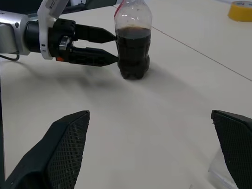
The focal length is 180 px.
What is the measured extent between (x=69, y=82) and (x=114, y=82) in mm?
83

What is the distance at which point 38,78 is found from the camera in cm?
35.3

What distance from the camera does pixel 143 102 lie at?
0.296m

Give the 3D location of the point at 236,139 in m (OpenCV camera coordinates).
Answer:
(0.048, 0.020, 0.077)

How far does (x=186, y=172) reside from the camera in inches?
7.96

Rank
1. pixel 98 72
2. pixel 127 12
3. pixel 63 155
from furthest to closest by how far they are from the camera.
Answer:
1. pixel 98 72
2. pixel 127 12
3. pixel 63 155

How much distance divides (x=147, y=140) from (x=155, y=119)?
0.133ft

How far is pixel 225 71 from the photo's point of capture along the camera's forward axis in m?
0.353

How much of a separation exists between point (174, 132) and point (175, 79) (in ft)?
0.413

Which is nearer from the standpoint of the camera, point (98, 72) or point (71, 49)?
point (71, 49)

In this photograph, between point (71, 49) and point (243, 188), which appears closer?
point (243, 188)

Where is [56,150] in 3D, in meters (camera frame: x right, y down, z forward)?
(-0.024, 0.019, 0.063)

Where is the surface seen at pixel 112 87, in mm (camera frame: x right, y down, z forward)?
(-22, -12, 327)

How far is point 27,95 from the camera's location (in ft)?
1.035

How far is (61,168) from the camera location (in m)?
0.065

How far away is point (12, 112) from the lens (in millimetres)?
286

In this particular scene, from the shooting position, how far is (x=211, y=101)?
290 mm

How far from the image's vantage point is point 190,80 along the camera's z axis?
1.106ft

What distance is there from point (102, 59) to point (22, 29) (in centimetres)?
12.8

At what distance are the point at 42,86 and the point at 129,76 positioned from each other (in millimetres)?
161

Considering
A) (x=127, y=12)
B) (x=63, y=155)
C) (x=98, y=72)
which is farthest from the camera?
(x=98, y=72)

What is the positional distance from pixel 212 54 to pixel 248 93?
13.7cm

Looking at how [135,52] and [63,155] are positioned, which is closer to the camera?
[63,155]
